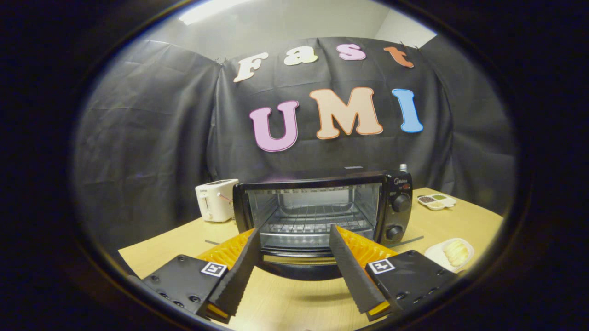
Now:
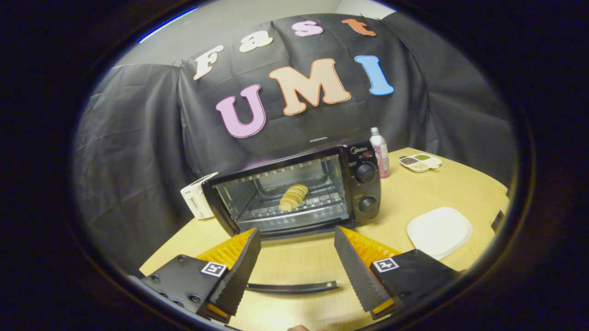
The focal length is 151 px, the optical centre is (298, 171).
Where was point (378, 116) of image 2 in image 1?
[404, 153]
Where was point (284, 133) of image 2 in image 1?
[311, 156]
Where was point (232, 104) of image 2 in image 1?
[266, 115]
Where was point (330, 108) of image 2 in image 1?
[361, 139]
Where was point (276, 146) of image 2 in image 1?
[302, 166]
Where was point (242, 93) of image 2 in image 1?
[279, 106]
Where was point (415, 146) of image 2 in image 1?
[432, 186]
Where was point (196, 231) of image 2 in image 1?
[199, 232]
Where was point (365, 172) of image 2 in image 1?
[402, 202]
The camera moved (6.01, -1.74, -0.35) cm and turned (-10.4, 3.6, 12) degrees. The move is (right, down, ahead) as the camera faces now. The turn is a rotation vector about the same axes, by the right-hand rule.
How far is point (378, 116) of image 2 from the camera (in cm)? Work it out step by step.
In image 1: (404, 153)
Lens distortion: too large to triangulate
Estimated depth ≈ 63.3 cm
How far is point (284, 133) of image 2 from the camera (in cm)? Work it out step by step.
In image 1: (311, 156)
Lens distortion: too large to triangulate
Estimated depth ≈ 71.8 cm
